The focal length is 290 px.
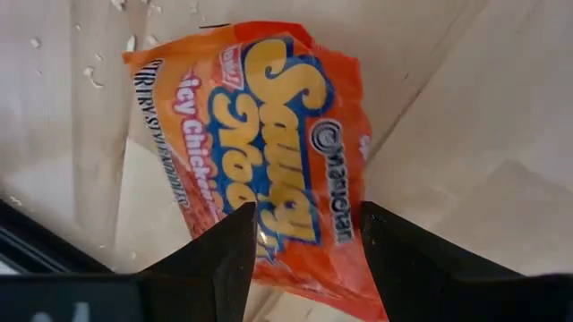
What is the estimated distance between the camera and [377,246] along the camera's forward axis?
0.090 meters

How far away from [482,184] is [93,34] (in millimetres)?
220

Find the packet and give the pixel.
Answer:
(269, 143)

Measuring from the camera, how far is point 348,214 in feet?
0.356

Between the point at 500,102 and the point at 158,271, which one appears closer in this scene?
the point at 158,271

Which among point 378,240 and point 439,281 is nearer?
point 439,281

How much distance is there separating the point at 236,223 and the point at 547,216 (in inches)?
5.58

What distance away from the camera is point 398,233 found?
0.255 ft

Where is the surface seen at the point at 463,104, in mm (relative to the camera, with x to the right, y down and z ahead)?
(76, -25, 122)

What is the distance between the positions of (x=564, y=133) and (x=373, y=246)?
0.095 metres

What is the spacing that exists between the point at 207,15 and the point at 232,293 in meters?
0.127

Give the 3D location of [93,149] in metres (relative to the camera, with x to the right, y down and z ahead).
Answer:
(-0.138, -0.009, 0.209)

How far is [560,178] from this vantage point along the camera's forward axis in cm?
12.3

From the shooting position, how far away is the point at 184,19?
0.144m

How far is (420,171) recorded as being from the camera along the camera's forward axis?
0.141 metres

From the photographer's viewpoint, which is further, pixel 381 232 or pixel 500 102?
pixel 500 102

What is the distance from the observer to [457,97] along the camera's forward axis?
0.122 metres

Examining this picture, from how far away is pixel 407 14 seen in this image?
0.375ft
